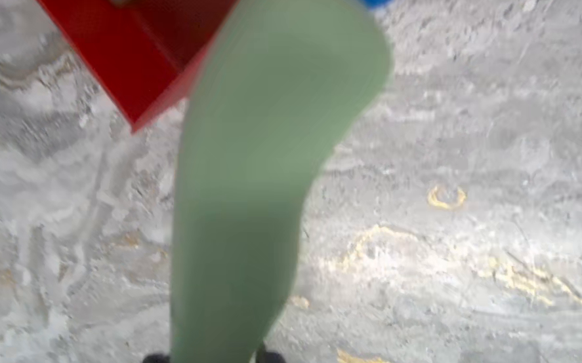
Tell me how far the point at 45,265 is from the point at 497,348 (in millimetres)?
241

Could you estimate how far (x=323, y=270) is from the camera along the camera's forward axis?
8.96 inches

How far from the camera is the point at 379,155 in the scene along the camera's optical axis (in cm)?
20.6

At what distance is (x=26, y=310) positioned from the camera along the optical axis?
263 mm

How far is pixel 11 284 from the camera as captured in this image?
258 mm

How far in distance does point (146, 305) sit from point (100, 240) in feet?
0.14

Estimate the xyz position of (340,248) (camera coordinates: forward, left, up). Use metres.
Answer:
(0.223, -0.021, -0.029)

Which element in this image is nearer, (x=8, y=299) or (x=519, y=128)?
(x=519, y=128)

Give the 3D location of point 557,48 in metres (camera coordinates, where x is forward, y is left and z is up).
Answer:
(0.185, -0.100, 0.049)

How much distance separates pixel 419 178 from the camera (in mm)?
207

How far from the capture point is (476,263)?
21.7 centimetres

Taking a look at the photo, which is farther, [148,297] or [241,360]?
[148,297]

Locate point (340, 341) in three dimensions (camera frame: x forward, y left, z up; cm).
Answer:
(23.9, -2.2, -7.5)

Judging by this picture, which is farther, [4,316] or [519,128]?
[4,316]

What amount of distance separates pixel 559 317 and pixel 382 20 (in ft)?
0.47

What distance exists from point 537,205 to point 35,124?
0.24 meters

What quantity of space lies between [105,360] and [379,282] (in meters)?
0.17

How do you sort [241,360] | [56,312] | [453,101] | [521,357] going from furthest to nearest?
1. [56,312]
2. [521,357]
3. [453,101]
4. [241,360]

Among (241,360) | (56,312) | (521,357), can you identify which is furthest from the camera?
(56,312)

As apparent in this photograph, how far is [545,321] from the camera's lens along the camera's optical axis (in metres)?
0.22

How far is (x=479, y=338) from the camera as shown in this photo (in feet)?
0.75

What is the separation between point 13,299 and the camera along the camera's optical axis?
262 millimetres

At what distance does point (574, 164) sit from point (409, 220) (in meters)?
0.07
